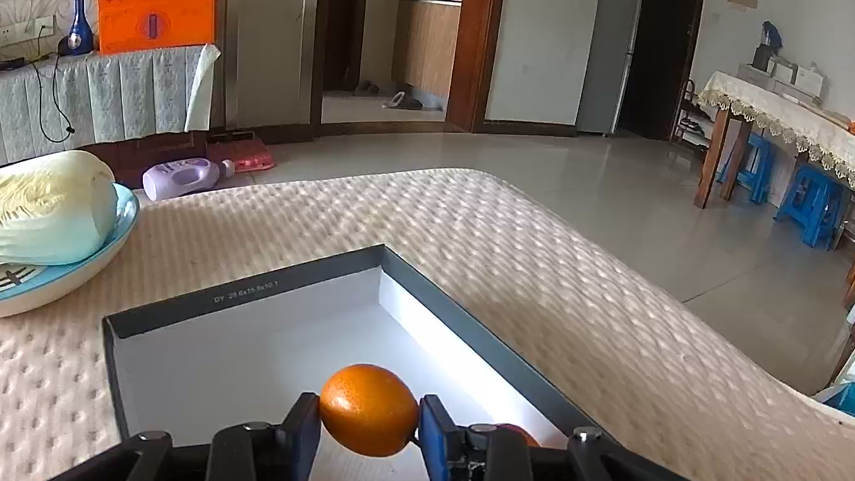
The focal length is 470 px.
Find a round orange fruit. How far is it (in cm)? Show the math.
Location: (366, 407)
Edge pixels: (327, 382), (410, 437)
Apparent size = √((410 - 327)² + (437 - 382)²) = 100 px
Actual size ≈ 3.1 cm
Distance from the camera = focal length × actual size / apparent size = 470 × 3.1 / 100 = 14.6 cm
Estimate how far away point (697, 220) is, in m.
1.986
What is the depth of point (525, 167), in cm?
224.3
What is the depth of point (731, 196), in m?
2.336
